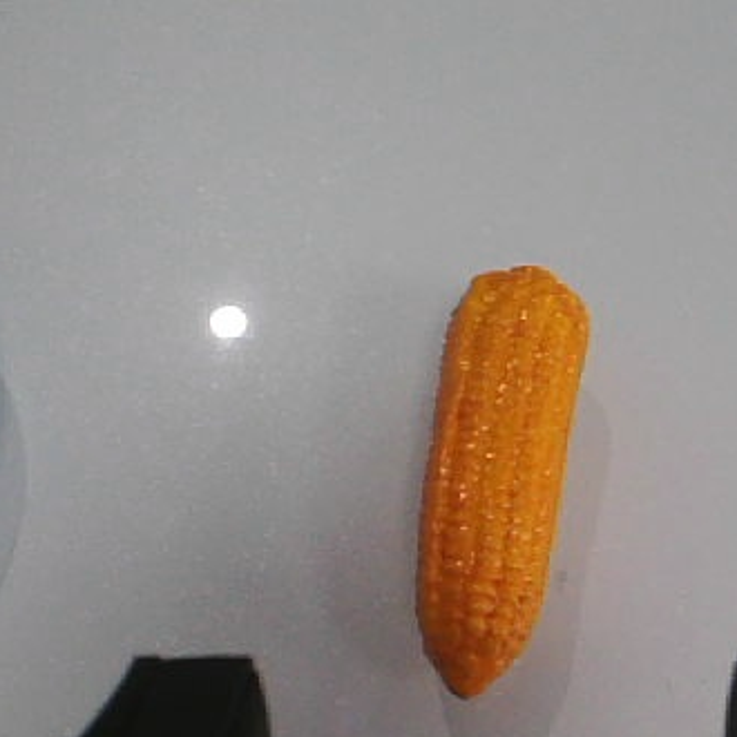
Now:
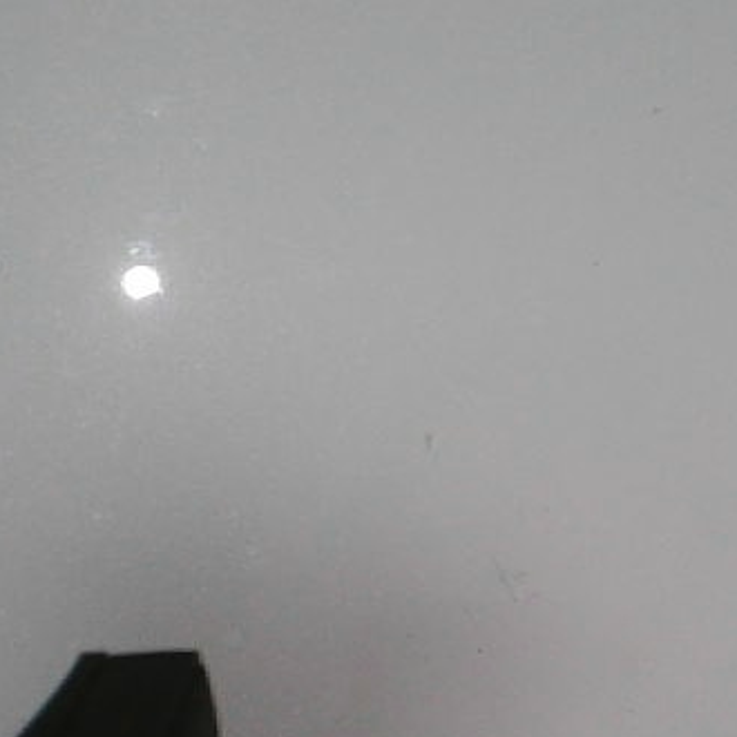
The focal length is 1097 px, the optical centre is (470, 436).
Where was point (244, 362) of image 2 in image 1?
[349, 466]
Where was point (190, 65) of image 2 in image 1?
[315, 119]
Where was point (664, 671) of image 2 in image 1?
out of view
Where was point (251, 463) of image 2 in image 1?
[348, 589]
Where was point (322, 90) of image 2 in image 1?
[460, 155]
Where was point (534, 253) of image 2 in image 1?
[697, 359]
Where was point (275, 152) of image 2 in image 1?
[402, 223]
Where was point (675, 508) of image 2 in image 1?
out of view
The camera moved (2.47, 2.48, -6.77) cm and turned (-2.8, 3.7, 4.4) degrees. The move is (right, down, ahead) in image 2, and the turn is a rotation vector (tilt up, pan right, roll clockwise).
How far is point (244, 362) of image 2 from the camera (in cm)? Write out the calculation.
Same point in image 1: (349, 466)
Lens distortion: small
Corrected for the turn = (349, 466) rotated by (2.8, -3.7, -4.4) degrees = (277, 424)
Parallax in y = 424 - 362 = 62 px
Pixels from centre = 424 - 436 = -12 px
Depth = (focal length * move down - pixels from centre * move ahead) / parallax = (1097 * 2.48 - (-12) * (-6.77)) / 62 = (2720.56 - 81.24) / 62 = 2639.32 / 62 = 42.6 cm
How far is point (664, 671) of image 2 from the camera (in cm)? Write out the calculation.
Same point in image 1: out of view, so can't triangulate
Depth by eye ~ 39.1 cm
